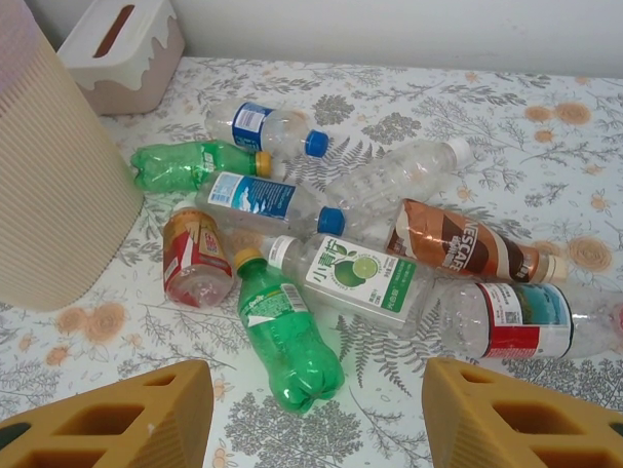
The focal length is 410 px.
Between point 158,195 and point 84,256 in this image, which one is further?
point 158,195

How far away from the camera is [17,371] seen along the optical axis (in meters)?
0.42

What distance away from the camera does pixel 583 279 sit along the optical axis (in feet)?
1.27

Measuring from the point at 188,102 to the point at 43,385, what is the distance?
0.42 metres

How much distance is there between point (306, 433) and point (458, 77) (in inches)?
19.30

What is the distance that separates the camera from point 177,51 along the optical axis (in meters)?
0.65

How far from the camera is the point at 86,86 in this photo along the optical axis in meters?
0.57

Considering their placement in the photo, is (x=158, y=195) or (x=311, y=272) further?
(x=158, y=195)

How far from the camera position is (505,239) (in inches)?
14.70

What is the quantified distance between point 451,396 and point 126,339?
1.364 feet

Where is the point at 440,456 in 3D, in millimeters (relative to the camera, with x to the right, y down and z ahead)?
(27, 46, 83)

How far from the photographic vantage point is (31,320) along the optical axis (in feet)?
1.47

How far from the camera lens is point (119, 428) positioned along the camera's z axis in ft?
0.24

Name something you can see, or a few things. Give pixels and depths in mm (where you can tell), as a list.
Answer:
- white box (124, 49): 555 mm
- green yellow-capped bottle (286, 332): 343 mm
- brown Nescafe bottle (463, 239): 365 mm
- clear lime-labelled bottle (355, 280)

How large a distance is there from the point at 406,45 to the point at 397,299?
43.2 cm

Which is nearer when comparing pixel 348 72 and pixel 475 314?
pixel 475 314

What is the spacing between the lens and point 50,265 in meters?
0.41

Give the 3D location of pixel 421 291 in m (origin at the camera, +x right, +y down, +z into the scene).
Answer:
(0.098, 0.052, 0.361)
